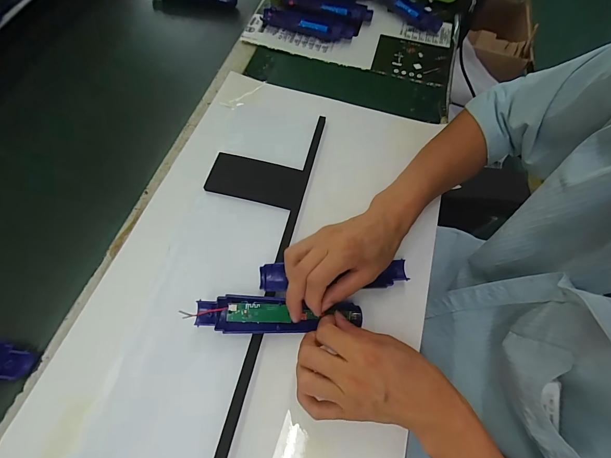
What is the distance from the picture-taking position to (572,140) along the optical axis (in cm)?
31.4

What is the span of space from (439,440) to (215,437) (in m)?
0.21

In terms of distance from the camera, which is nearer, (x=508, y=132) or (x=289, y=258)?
(x=289, y=258)

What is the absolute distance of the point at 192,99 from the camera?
69.8cm

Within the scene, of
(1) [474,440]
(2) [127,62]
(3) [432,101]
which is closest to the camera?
(1) [474,440]

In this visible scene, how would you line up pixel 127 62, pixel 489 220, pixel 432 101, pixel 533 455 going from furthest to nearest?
1. pixel 489 220
2. pixel 127 62
3. pixel 432 101
4. pixel 533 455

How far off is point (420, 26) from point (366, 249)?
21.05 inches

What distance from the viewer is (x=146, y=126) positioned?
71.1 centimetres

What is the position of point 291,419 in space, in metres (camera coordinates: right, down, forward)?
(-0.014, 0.191, 0.307)

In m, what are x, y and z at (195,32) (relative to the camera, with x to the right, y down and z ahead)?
(-0.227, -0.409, 0.626)

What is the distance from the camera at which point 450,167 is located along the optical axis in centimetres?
37.0

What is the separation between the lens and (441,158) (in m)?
0.37

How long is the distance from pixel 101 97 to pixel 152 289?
52.5 centimetres

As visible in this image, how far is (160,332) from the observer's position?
13.23 inches

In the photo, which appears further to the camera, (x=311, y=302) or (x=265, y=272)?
(x=265, y=272)

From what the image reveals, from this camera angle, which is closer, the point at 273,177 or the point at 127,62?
the point at 273,177

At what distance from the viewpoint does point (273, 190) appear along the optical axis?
0.41 metres

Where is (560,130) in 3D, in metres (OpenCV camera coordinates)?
(0.272, -0.105, 0.312)

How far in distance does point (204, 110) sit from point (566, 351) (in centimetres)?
52.4

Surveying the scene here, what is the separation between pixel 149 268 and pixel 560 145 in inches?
19.13

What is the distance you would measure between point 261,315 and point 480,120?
36.1 cm

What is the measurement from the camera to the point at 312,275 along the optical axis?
0.29m

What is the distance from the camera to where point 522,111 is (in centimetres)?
32.7
